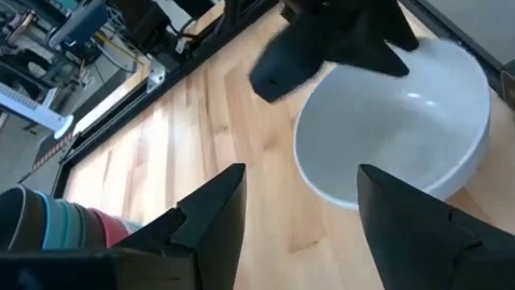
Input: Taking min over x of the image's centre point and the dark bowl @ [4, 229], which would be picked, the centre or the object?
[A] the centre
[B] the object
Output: B
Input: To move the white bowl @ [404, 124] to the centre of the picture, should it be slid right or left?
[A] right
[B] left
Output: B
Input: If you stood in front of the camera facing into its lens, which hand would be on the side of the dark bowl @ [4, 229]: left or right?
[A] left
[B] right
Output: B
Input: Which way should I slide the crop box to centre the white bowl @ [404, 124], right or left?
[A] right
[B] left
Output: A
